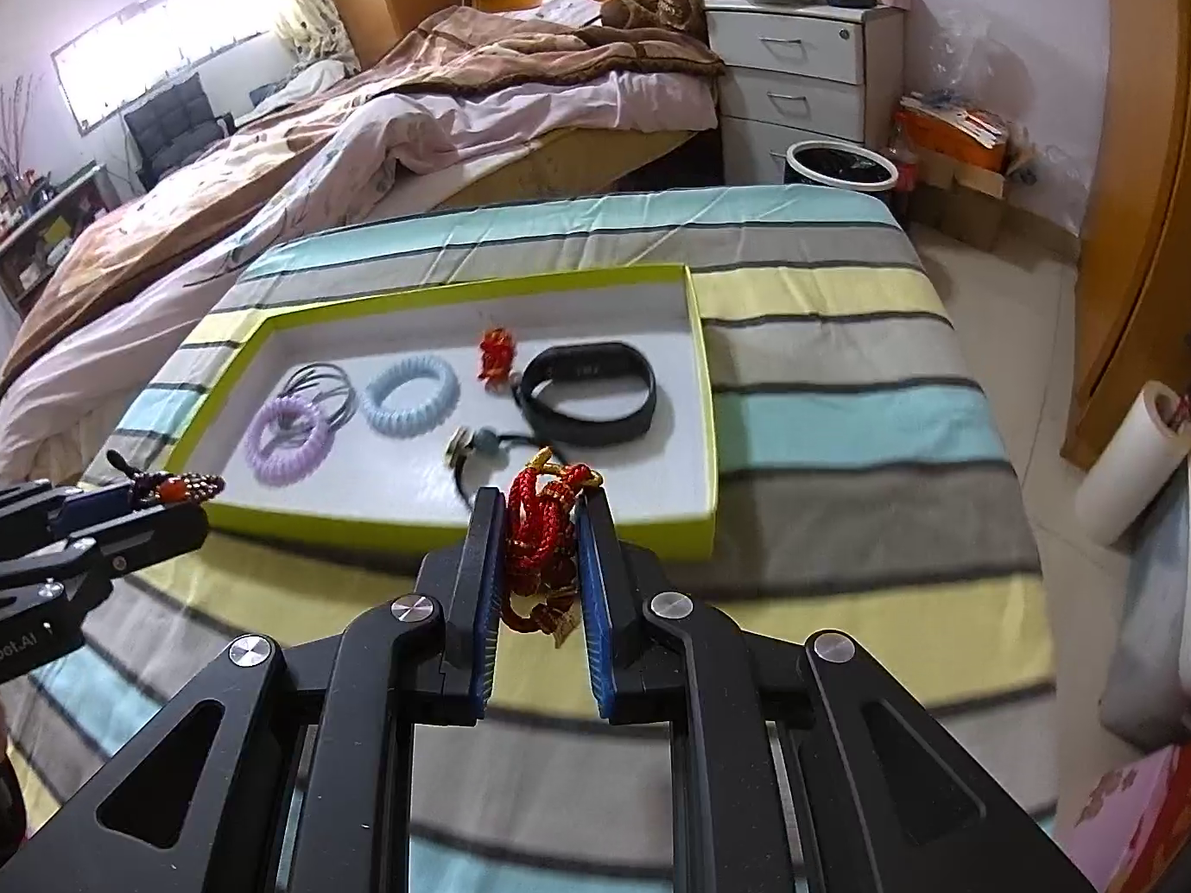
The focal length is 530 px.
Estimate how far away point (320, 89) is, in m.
2.239
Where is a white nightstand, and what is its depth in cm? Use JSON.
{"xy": [809, 70], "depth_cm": 90.9}
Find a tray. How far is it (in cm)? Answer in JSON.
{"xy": [377, 491], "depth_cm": 24.1}
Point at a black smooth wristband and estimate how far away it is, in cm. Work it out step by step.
Position in the image: (604, 358)
Endpoints: (516, 401), (656, 390)
Apparent size = sqrt((656 - 516)**2 + (401 - 390)**2) = 140 px
Actual size ~ 6.8 cm
Depth = focal length * actual size / apparent size = 530 * 6.8 / 140 = 25.7 cm
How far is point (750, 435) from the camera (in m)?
0.217
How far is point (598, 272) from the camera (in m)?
0.280
